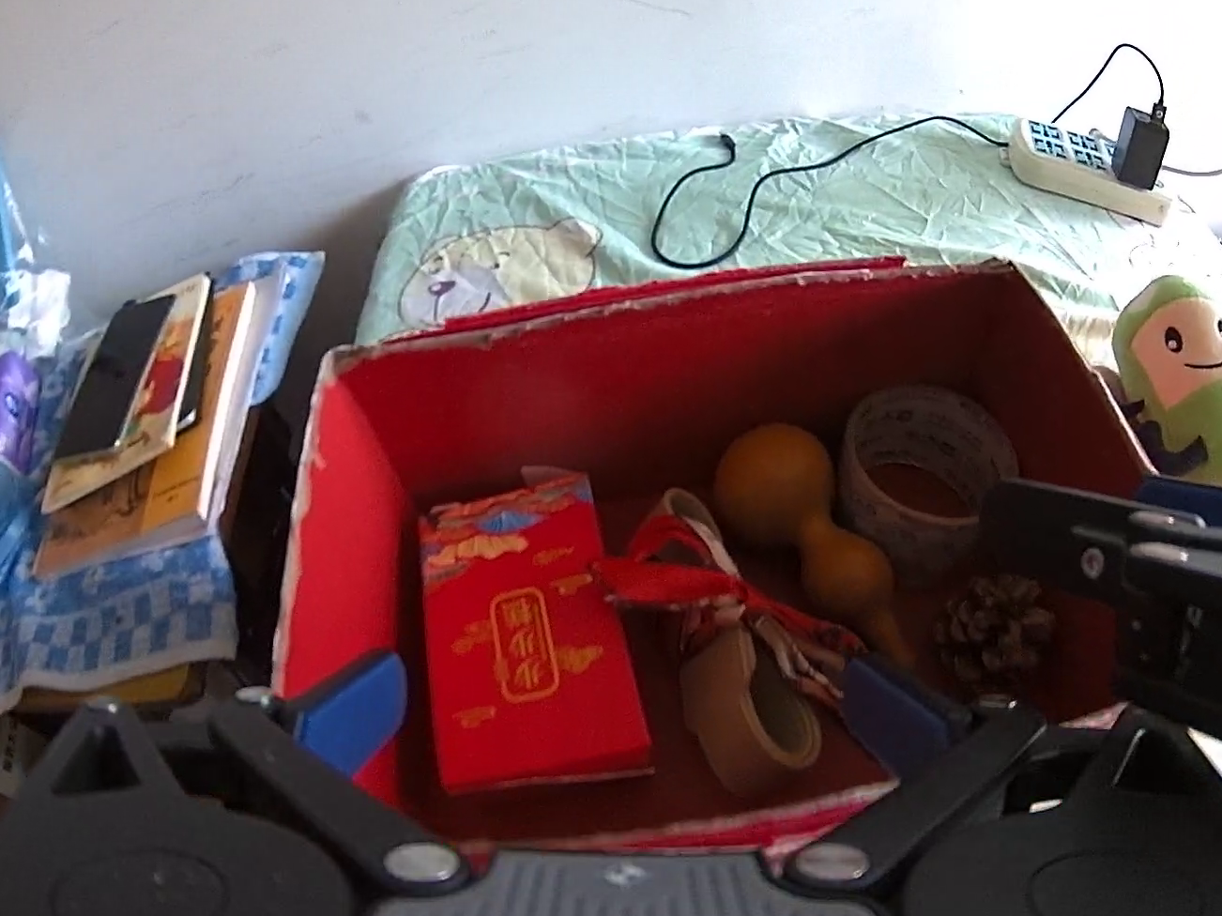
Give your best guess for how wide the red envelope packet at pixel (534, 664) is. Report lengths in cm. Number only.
7.7
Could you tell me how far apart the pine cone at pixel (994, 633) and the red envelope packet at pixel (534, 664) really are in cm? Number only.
18.2
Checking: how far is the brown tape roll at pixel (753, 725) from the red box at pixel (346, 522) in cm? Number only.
16.2
